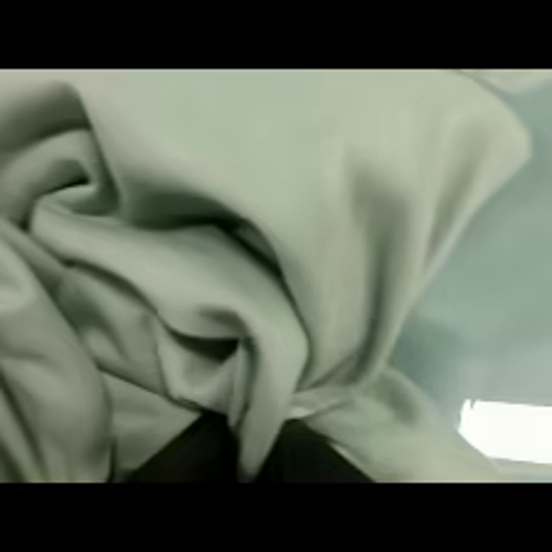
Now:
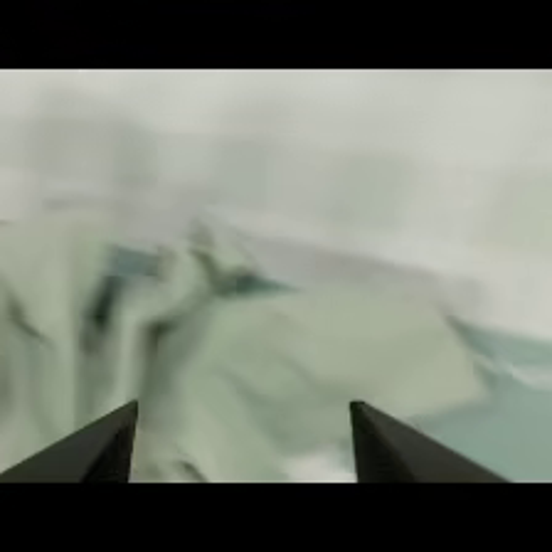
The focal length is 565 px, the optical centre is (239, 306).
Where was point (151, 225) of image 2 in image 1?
out of view
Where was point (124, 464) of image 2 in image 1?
on the gripper
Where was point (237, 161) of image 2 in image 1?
out of view
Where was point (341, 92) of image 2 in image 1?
out of view
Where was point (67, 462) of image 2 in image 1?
on the gripper
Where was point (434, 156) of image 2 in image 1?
out of view
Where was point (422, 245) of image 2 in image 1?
out of view
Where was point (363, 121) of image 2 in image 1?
out of view
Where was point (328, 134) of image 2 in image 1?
out of view
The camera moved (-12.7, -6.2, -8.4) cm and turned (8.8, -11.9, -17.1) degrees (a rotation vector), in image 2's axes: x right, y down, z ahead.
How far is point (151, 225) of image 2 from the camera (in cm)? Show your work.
Match in image 1: out of view, so can't triangulate
Depth ~ 36.8 cm
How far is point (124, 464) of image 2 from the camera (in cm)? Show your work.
Match in image 1: it moves with the camera, so can't triangulate
Depth ~ 17.7 cm
